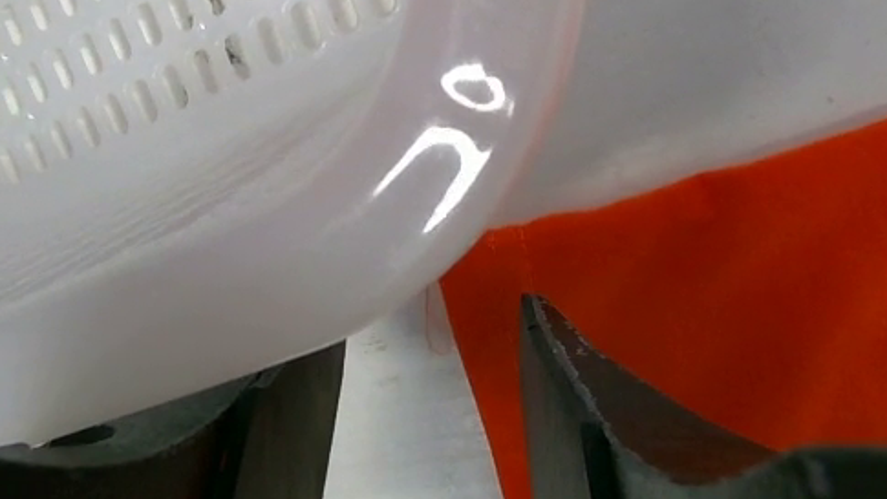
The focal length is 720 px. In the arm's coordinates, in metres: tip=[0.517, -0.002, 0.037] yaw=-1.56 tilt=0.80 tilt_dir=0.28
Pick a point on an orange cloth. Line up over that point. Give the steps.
Orange cloth: at (840, 289)
Where the gripper would land: (455, 288)
Gap right in the picture ≈ 0.081 m
Gap up in the picture ≈ 0.005 m
Picture right, in the arm's axes = (cos(yaw), sin(yaw)) = (cos(-1.56), sin(-1.56)) = (0.011, -1.000)
Picture up, in the arm's axes = (-sin(yaw), cos(yaw)) = (1.000, 0.011)
Move = gap right · picture right + gap up · picture up = 0.081 · (0.011, -1.000) + 0.005 · (1.000, 0.011) = (0.006, -0.081) m
Target = tip + move = (0.517, -0.002) + (0.006, -0.081) = (0.523, -0.083) m
Distance to move = √(0.006² + (-0.081)²) = 0.081 m
Already lined up (within 0.02 m)? 0.081 ≥ 0.02, so no
